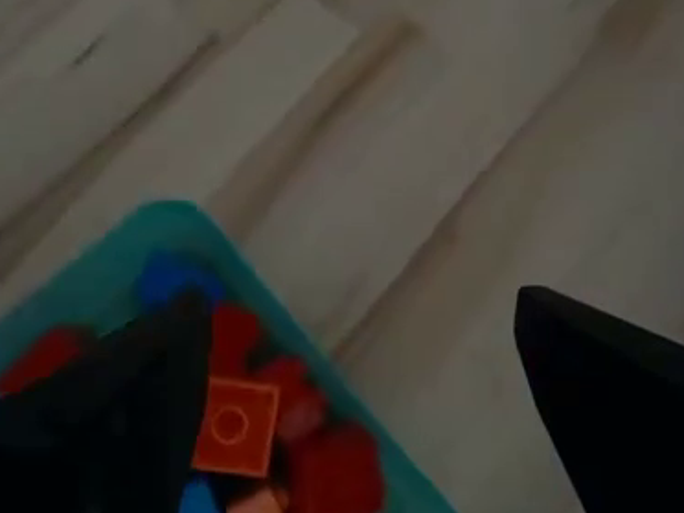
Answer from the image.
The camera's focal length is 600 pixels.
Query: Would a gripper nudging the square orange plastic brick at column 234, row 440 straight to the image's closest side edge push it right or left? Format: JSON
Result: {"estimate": "left"}
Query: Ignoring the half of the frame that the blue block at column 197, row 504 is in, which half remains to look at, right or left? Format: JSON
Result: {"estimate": "right"}
